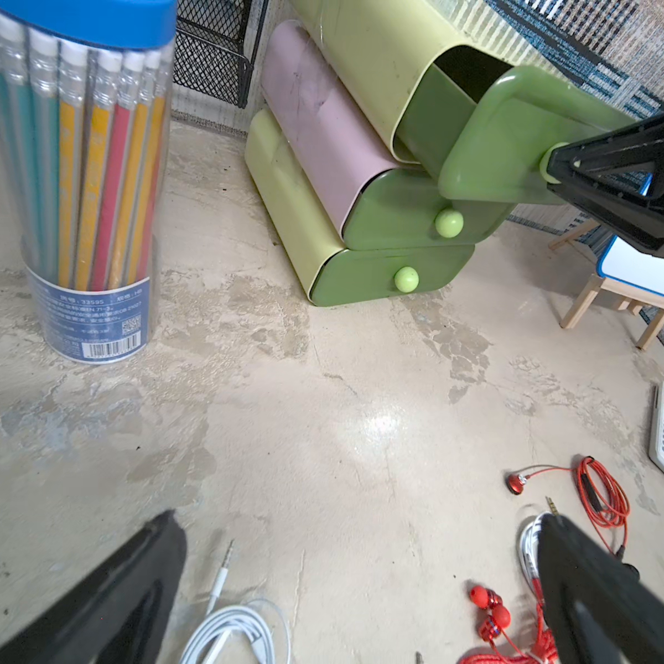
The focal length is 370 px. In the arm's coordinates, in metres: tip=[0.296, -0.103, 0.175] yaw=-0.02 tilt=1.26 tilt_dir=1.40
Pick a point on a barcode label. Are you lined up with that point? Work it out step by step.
Barcode label: at (96, 351)
Going straight down, the gripper lands at: (246, 620)
Offset right in the picture ≈ -0.122 m
Offset up in the picture ≈ 0.122 m
Picture right, in the arm's axes = (cos(yaw), sin(yaw)) = (cos(-0.02), sin(-0.02)) = (1.000, -0.020)
Picture up, in the arm's axes = (-sin(yaw), cos(yaw)) = (0.020, 1.000)
Move = offset right × picture right + offset up × picture up = -0.122 × (1.000, -0.020) + 0.122 × (0.020, 1.000) = (-0.120, 0.124) m
Target = tip + move = (0.296, -0.103) + (-0.120, 0.124) = (0.176, 0.021) m
Length of the move = √((-0.120)² + 0.124²) = 0.173 m
Lined up (within 0.02 m)? 0.173 ≥ 0.02, so no
